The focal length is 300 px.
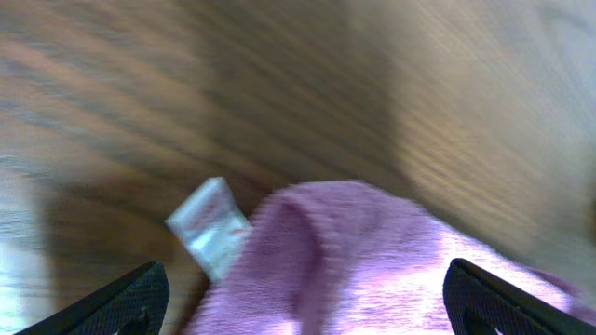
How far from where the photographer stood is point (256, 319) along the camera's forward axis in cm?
10.6

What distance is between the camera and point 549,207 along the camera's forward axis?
0.26 m

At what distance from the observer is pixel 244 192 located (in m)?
0.12

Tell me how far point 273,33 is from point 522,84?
0.674 ft

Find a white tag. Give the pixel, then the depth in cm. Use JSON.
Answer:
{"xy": [209, 228], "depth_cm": 11.3}

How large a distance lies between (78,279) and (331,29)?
135 millimetres

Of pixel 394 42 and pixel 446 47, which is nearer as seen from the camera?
pixel 394 42

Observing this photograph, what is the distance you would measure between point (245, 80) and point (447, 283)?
0.10 meters

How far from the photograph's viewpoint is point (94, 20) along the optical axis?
0.09 m

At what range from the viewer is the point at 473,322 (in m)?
0.08

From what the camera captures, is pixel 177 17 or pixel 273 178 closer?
pixel 177 17

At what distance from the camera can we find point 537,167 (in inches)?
9.62

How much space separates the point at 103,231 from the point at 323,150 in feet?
0.29

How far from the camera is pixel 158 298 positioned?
9.1 cm

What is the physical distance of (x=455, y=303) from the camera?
8.8 centimetres

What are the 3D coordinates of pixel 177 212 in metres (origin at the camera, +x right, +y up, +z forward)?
(-0.044, -0.016, 0.107)

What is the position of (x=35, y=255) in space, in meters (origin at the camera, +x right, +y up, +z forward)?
(-0.078, -0.026, 0.088)

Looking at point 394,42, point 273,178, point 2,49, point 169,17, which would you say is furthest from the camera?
point 394,42
